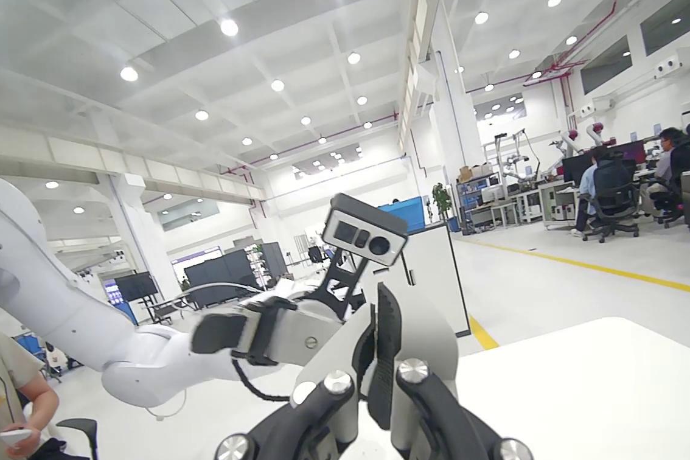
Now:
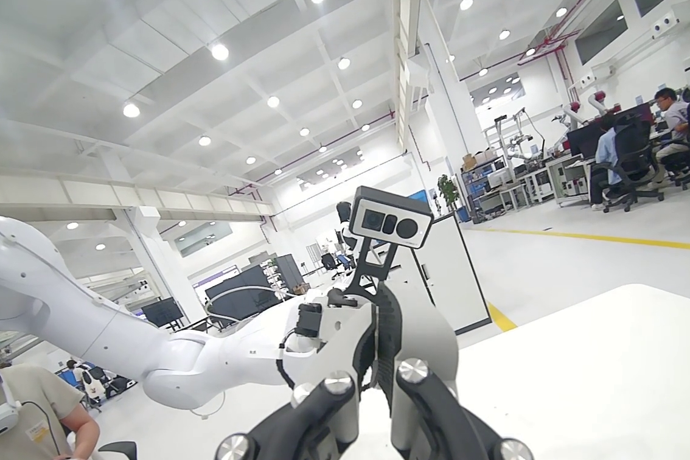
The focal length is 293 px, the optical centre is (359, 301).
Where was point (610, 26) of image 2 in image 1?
[615, 61]
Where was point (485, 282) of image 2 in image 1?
[469, 294]
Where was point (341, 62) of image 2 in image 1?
[351, 56]
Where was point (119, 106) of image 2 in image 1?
[117, 67]
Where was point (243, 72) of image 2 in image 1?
[250, 51]
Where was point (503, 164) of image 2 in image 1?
[497, 181]
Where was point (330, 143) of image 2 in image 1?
[330, 135]
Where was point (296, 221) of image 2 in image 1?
[287, 209]
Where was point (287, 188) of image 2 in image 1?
[281, 175]
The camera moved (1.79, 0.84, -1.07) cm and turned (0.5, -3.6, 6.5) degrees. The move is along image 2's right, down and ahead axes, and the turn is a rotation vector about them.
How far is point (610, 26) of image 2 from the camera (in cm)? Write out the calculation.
Match in image 1: (615, 61)
Lens distortion: too large to triangulate
Estimated depth ≈ 477.0 cm
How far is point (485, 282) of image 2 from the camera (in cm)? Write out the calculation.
Match in image 1: (469, 294)
Lens distortion: small
Corrected for the turn = (469, 294) rotated by (-0.5, 3.6, -6.5) degrees = (489, 283)
Shift in x = 489 - 485 = 4 px, too small to triangulate
Estimated depth ≈ 309.5 cm
